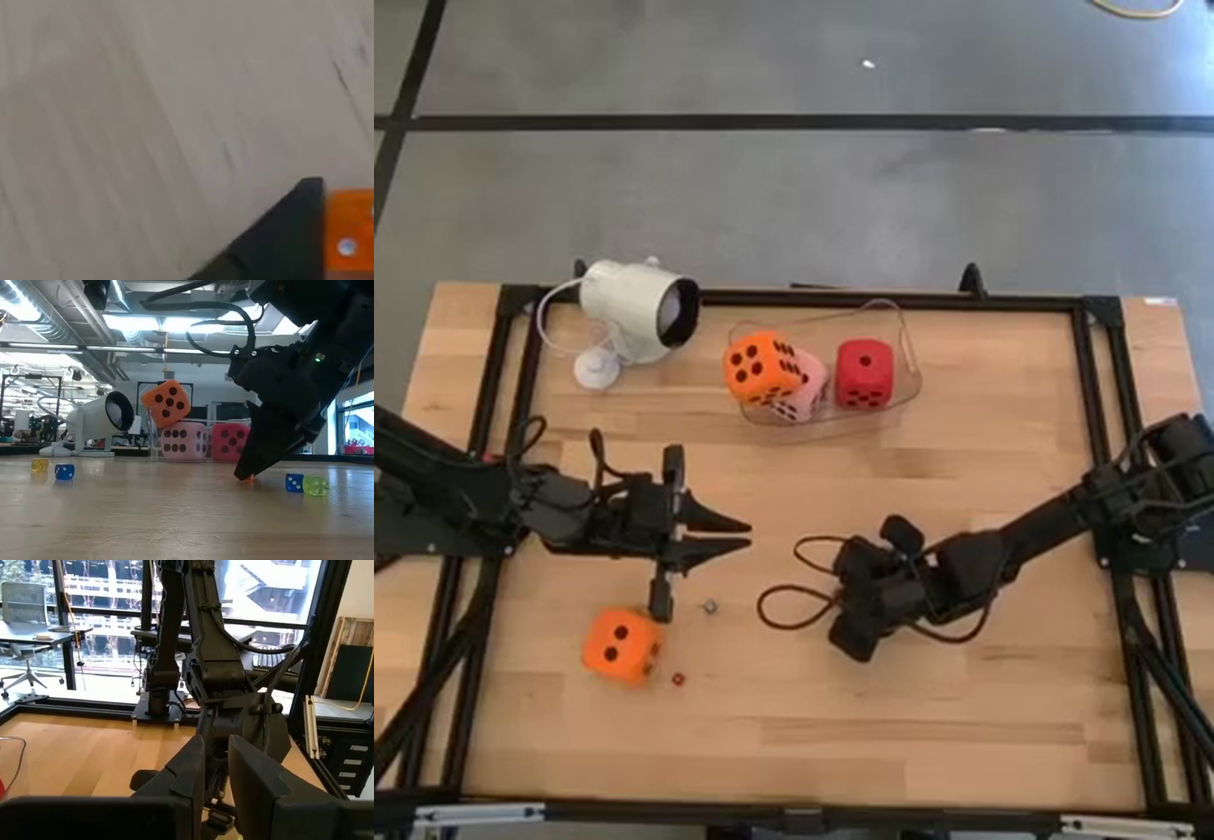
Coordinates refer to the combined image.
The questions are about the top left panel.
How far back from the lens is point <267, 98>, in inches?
4.3in.
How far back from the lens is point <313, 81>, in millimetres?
106mm.
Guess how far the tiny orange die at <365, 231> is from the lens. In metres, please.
0.092m.
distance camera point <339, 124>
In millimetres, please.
103mm.
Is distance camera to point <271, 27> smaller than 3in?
No.
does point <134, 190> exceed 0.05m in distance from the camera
Yes.
